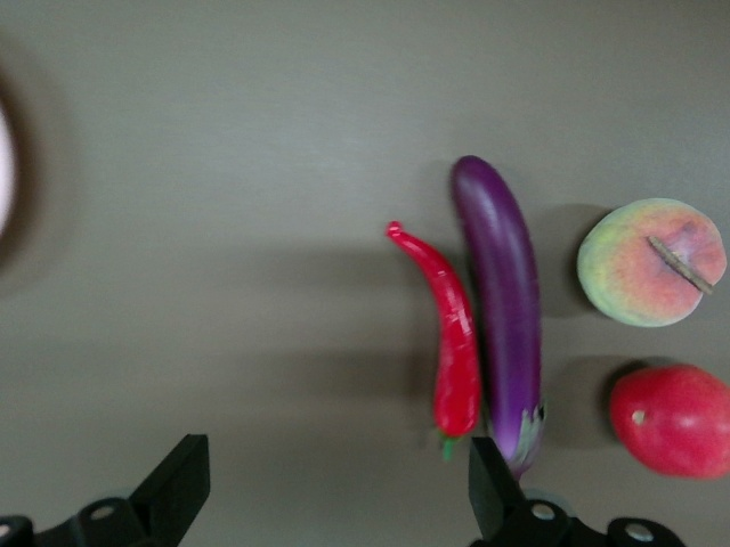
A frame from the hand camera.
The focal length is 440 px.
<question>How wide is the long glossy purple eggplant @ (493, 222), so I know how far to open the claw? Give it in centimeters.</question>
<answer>Probably around 3.8 cm.</answer>
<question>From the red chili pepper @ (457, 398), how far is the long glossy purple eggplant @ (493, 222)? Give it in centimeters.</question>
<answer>roughly 12.8 cm</answer>
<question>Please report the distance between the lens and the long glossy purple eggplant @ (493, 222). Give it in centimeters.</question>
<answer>About 27.7 cm from the camera.</answer>
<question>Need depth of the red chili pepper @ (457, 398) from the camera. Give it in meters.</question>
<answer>The camera is 0.316 m from the red chili pepper @ (457, 398).</answer>
